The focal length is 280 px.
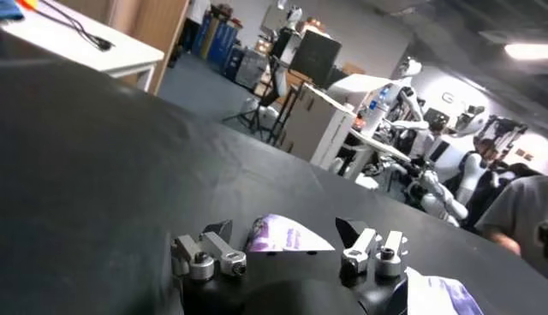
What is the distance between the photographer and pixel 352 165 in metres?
1.688

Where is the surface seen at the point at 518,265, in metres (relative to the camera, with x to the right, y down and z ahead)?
(0.591, 0.259, 0.675)

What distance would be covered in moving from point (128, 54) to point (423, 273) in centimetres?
89.2

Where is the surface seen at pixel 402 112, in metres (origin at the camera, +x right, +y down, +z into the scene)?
(1.328, -0.480, 2.920)

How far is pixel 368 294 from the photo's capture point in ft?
0.470

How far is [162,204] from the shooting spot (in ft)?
0.932

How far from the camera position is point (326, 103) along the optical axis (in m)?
1.448

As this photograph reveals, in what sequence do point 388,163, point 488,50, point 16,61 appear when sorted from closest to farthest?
point 16,61
point 388,163
point 488,50

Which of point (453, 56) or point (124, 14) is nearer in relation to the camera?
point (124, 14)

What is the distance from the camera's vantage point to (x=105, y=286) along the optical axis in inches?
7.19

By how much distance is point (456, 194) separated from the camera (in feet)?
6.088

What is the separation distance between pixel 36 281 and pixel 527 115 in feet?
26.605

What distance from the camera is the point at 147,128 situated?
420mm

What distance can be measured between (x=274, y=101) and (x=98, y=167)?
4.119m

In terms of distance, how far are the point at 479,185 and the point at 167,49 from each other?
2311mm

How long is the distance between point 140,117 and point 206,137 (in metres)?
0.109

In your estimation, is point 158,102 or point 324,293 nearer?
point 324,293

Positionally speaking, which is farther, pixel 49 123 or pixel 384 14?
pixel 384 14

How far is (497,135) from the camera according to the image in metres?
2.351

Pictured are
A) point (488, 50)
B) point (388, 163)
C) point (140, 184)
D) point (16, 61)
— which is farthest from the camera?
point (488, 50)

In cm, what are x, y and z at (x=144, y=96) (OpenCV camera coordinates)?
(-24.7, -11.8, 53.0)

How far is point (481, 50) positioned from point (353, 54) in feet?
8.740

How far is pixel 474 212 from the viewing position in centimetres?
190.7
